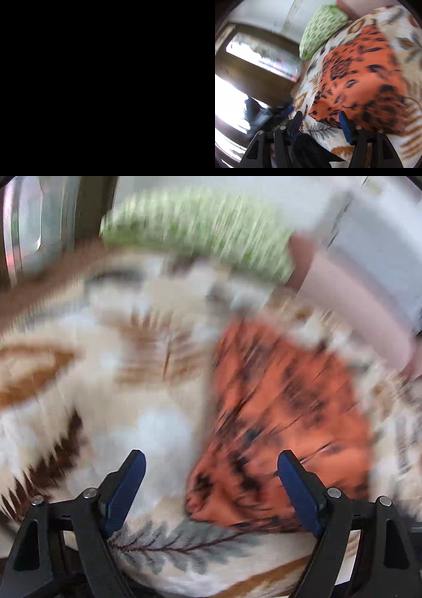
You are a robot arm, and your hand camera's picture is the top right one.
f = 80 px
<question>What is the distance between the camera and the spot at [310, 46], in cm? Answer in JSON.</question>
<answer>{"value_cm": 54.6}</answer>
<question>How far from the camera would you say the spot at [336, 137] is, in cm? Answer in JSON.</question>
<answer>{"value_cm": 19.3}</answer>
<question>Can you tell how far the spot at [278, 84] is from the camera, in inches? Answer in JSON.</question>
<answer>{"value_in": 36.7}</answer>
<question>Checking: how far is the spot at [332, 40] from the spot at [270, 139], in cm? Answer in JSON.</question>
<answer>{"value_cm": 56.0}</answer>
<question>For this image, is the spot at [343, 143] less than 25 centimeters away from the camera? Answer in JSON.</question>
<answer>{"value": true}</answer>
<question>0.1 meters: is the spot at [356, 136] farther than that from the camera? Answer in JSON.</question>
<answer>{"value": false}</answer>
